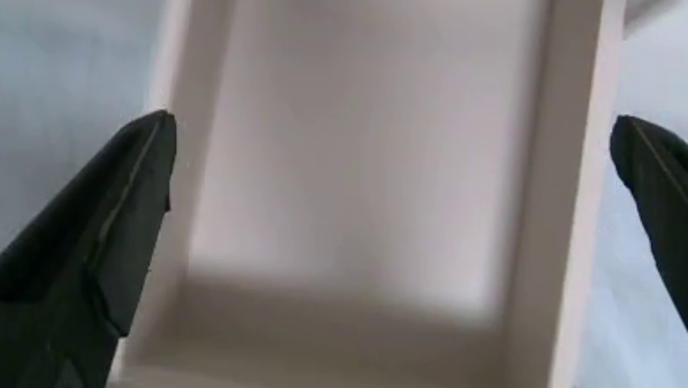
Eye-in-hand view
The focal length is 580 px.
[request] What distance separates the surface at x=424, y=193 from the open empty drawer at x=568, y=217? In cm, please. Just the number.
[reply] 16.1
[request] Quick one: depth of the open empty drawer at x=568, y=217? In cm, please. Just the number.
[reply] 47.0
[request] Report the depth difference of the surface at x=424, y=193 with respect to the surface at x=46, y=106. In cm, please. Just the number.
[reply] -38.6
